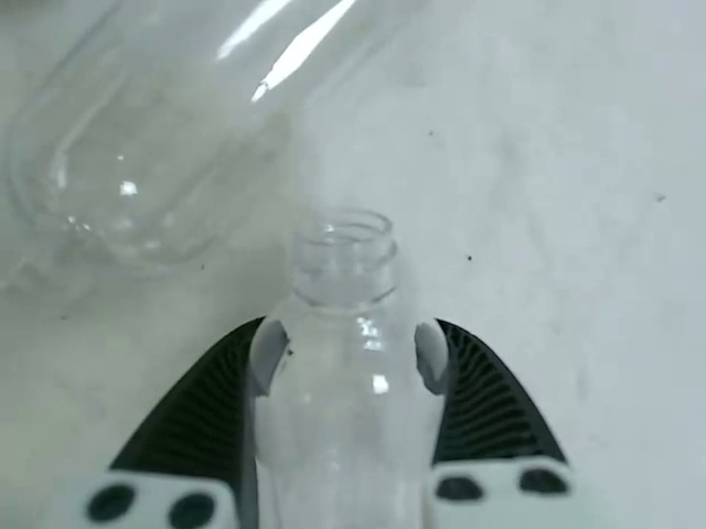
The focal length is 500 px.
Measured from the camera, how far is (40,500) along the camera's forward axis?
0.140 m

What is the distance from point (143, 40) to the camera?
11.3 centimetres

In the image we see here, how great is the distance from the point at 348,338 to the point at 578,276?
65mm

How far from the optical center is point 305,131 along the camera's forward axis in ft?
0.396

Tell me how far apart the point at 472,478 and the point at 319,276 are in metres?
0.064

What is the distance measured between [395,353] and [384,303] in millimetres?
14

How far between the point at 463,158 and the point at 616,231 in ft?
0.152

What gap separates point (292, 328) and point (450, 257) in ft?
0.148

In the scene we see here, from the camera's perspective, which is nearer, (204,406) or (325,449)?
(204,406)

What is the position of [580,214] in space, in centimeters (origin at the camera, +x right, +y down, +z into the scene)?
(5.8, -1.3, 13.1)

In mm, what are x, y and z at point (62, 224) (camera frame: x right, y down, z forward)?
(-72, -10, 120)

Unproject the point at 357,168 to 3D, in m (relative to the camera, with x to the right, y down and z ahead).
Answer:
(-0.001, -0.024, 0.124)

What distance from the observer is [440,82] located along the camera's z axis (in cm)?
12.1

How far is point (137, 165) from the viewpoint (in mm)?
118

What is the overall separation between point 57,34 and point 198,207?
48 mm

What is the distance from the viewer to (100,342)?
0.428ft

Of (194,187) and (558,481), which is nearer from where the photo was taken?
(558,481)

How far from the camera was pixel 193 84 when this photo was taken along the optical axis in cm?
11.6

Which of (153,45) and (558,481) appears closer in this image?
(558,481)

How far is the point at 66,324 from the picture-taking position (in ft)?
0.422

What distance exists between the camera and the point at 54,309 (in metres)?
0.128
